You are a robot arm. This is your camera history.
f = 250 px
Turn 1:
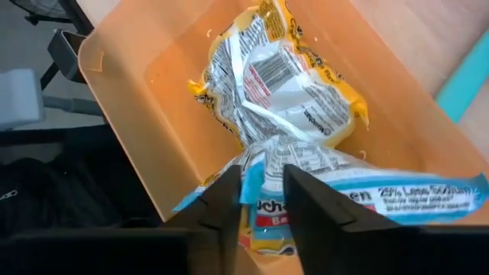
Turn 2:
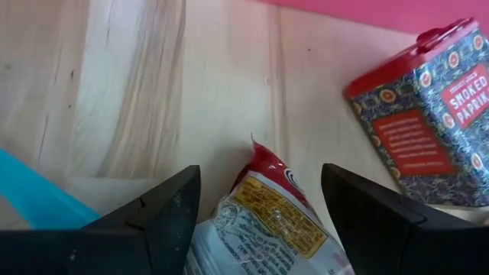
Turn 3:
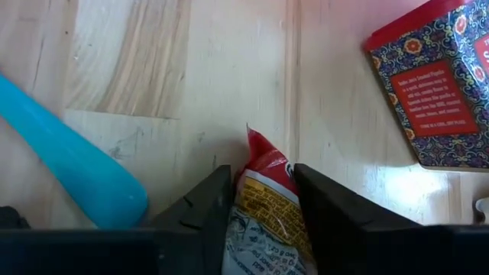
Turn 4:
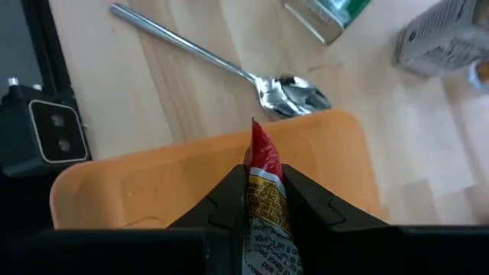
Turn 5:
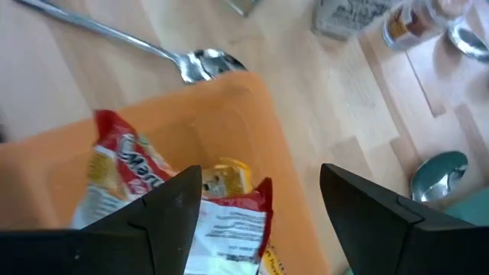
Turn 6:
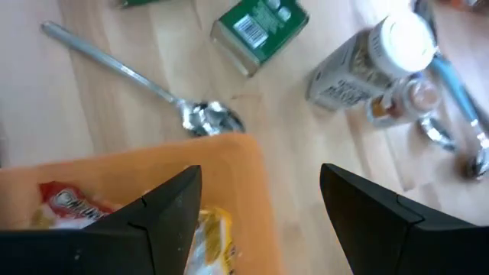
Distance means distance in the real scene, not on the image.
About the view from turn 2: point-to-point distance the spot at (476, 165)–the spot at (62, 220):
7.0 inches
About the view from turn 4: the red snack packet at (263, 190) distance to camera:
3.4 inches
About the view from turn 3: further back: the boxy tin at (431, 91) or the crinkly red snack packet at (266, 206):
The boxy tin
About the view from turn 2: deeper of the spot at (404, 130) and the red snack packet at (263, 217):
The spot at (404, 130)
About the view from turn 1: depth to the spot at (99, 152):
23.9 inches
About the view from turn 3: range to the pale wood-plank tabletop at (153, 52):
4.1 inches
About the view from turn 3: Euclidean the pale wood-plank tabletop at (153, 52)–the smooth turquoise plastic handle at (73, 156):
2.0 inches
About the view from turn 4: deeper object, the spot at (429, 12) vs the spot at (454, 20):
The spot at (429, 12)
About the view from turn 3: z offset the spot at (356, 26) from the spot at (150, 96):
1.4 inches
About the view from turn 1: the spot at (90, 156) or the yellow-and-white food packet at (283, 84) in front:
The yellow-and-white food packet at (283, 84)
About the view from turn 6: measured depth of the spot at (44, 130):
8.1 inches
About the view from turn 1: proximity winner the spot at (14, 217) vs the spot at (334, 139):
The spot at (334, 139)
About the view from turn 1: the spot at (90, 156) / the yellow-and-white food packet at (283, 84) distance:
23.1 inches
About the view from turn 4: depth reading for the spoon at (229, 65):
8.3 inches
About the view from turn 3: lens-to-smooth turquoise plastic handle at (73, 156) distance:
3.5 inches
